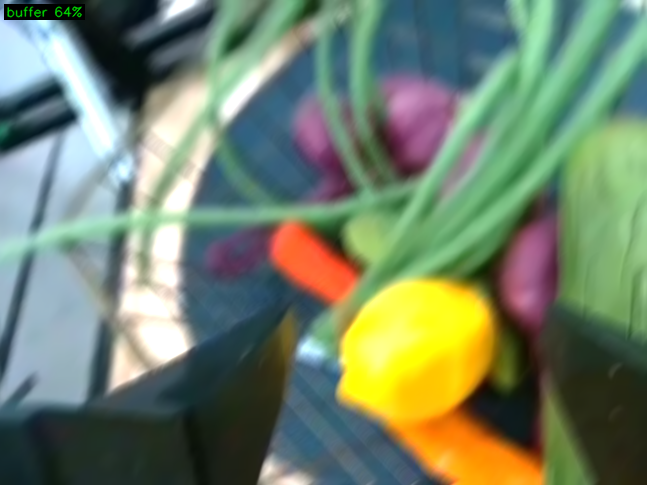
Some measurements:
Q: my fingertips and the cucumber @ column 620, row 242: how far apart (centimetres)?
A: 6.0 centimetres
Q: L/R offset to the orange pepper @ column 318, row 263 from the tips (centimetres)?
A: 4.5 centimetres left
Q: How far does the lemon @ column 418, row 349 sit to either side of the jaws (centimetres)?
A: 0.5 centimetres right
